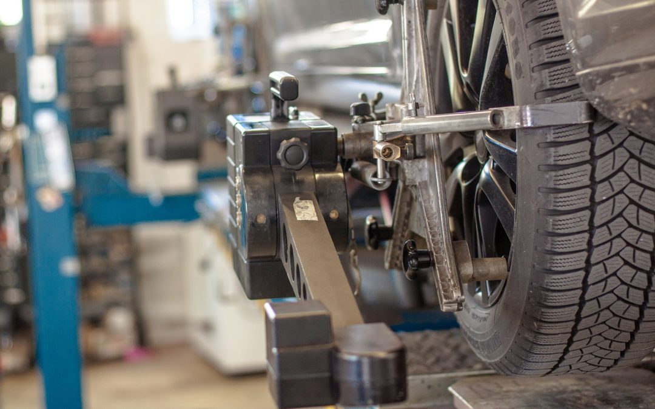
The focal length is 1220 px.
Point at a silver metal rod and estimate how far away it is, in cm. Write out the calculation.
Pixel: (492, 119)
Opposite edges: (374, 128), (594, 113)
Size in the image = sqrt((594 - 374)^2 + (128 - 113)^2) = 221 px
Real size: about 24.6 cm
Depth = focal length * real size / size in the image = 1220 * 24.6 / 221 = 135.8 cm
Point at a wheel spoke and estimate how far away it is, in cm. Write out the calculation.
Pixel: (494, 69)
Opposite edges: (493, 106), (497, 13)
Size in the image = sqrt((497 - 493)^2 + (106 - 13)^2) = 93 px
Real size: about 11.8 cm
Depth = focal length * real size / size in the image = 1220 * 11.8 / 93 = 154.8 cm
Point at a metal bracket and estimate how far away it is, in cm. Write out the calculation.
Pixel: (314, 259)
Opposite edges: (285, 194), (343, 326)
Size in the image = sqrt((343 - 285)^2 + (326 - 194)^2) = 144 px
Real size: about 16.7 cm
Depth = focal length * real size / size in the image = 1220 * 16.7 / 144 = 141.5 cm
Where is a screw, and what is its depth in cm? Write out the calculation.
Pixel: (415, 260)
Opposite edges: (413, 240), (415, 278)
Size in the image = sqrt((415 - 413)^2 + (278 - 240)^2) = 38 px
Real size: about 4.6 cm
Depth = focal length * real size / size in the image = 1220 * 4.6 / 38 = 147.7 cm
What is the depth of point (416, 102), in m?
1.518
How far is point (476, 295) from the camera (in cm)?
164.2
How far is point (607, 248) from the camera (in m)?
1.372
